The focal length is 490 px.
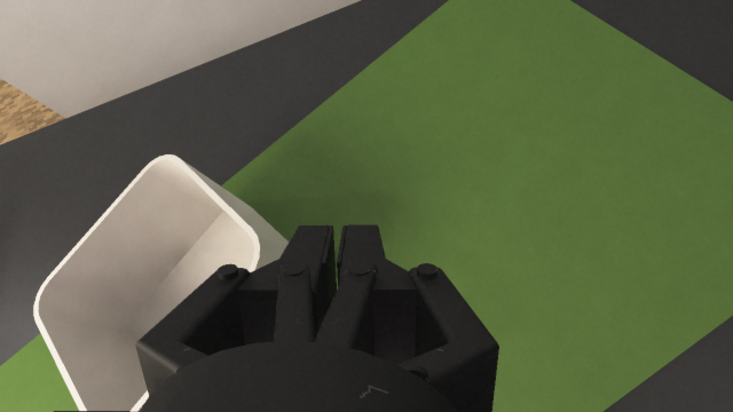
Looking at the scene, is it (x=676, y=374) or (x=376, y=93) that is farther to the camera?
(x=376, y=93)

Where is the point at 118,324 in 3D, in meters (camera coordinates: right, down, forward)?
(-0.184, 0.088, 0.362)

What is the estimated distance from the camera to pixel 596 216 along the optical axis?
28.1 centimetres

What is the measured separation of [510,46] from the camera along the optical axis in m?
0.350

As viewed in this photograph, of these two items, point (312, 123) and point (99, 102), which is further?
point (99, 102)

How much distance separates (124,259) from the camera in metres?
0.346

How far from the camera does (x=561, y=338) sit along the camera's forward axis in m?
0.263

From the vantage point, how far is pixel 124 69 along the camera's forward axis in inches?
32.42

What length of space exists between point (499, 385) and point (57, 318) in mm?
278

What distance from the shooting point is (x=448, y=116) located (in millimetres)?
346

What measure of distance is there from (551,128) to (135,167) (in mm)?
361

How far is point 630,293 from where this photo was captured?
25.9cm

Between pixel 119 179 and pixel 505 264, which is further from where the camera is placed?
pixel 119 179

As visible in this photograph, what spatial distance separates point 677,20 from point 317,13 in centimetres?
55.3

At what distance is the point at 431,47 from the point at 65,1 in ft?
1.972

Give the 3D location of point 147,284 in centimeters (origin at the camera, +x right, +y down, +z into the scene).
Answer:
(-16.7, 6.0, 37.2)

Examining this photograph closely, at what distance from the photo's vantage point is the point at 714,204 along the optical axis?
0.261m

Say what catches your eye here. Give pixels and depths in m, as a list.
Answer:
- bin (142,276): 0.365 m
